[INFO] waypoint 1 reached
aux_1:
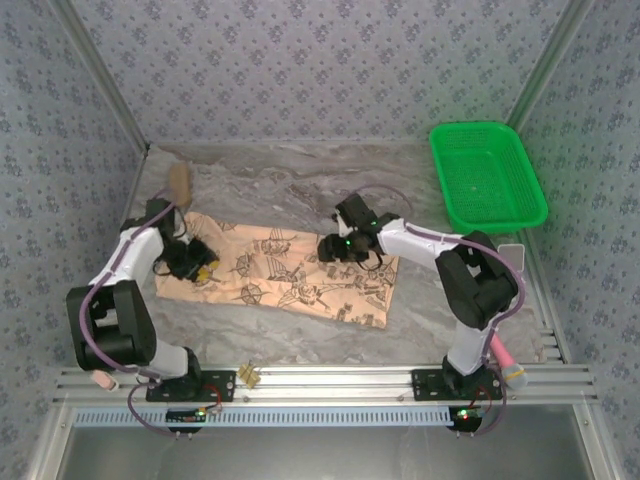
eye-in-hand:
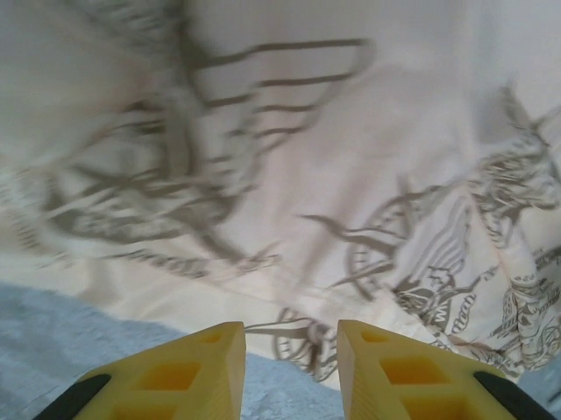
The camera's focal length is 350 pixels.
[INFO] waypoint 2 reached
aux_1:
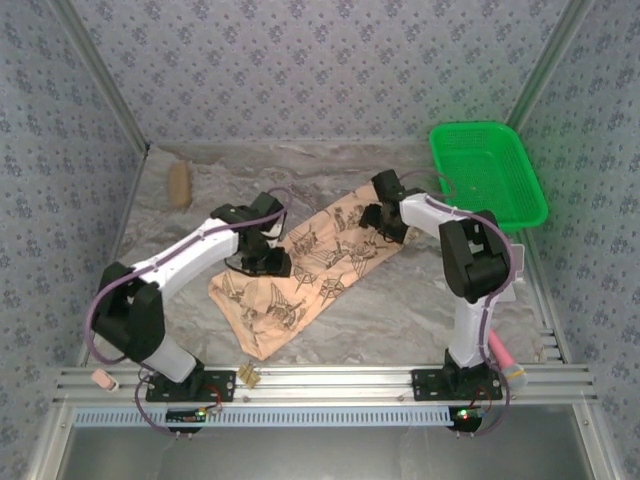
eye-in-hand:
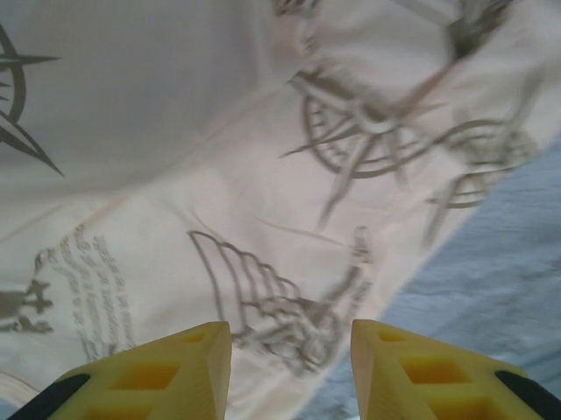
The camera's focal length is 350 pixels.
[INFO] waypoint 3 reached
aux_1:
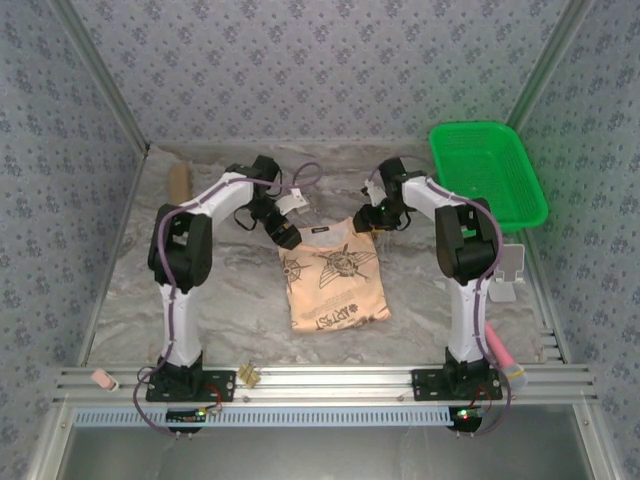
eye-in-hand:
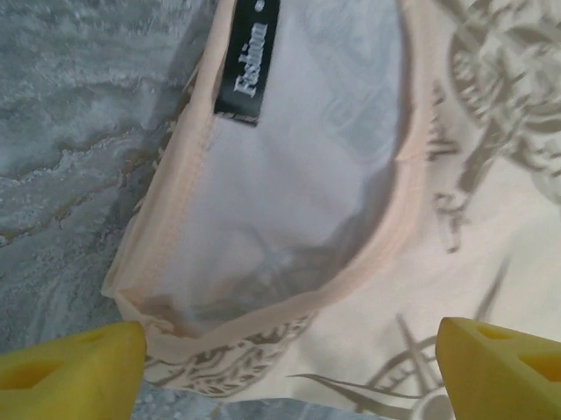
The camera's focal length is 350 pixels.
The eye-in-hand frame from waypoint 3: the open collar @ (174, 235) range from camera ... 123 mm
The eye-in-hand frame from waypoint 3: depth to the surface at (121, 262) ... 107 mm
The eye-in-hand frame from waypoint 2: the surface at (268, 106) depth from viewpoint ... 159 mm
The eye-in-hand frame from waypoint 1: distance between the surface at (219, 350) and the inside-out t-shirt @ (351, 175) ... 109 mm
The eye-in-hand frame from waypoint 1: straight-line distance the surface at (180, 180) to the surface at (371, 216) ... 92 mm
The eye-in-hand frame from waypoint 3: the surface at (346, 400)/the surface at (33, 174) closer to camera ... the surface at (33, 174)
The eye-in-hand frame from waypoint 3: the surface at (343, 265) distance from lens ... 125 mm
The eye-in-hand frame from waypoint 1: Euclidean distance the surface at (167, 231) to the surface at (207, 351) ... 79 mm
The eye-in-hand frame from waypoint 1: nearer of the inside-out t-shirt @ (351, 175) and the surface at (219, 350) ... the surface at (219, 350)
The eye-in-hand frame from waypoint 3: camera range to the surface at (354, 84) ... 128 mm
